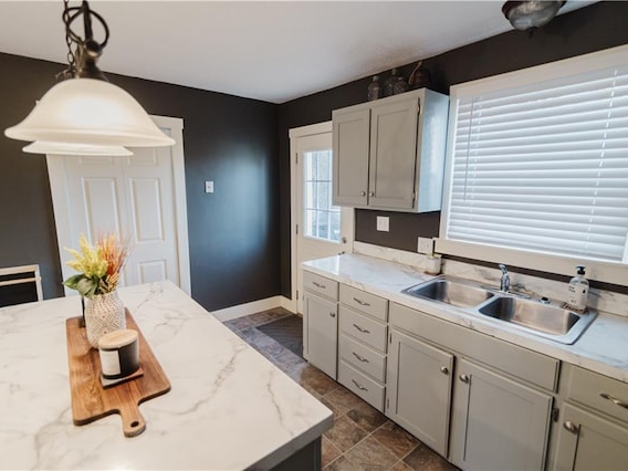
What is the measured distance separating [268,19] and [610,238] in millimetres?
2179

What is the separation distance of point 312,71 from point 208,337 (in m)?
2.24

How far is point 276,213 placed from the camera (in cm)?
391

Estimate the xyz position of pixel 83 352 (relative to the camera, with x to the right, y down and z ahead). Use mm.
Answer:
(-899, 455, 1245)

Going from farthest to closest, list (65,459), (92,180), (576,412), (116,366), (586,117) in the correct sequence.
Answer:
(92,180) > (586,117) > (576,412) > (116,366) > (65,459)

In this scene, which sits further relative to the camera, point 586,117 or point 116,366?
point 586,117

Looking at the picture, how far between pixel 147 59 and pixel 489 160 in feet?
8.36

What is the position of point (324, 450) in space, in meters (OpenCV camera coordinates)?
(0.06, 1.27, 1.88)

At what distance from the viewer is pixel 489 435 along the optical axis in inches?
61.6

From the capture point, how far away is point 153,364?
45.6 inches

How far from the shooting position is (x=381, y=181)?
7.64 ft

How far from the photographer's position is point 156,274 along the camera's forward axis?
312cm

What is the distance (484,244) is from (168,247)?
2.76m

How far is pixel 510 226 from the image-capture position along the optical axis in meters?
2.02

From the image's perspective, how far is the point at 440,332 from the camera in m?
1.70

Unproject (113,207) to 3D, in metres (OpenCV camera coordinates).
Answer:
(-1.77, -0.25, 2.81)

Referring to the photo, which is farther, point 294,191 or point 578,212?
point 294,191

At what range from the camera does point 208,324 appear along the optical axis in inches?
59.0

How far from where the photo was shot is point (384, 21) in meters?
1.84

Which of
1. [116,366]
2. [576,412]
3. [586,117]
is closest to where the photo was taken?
[116,366]

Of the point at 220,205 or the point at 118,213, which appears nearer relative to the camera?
the point at 118,213

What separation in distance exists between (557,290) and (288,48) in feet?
7.40

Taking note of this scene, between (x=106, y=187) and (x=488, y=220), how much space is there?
3032 millimetres
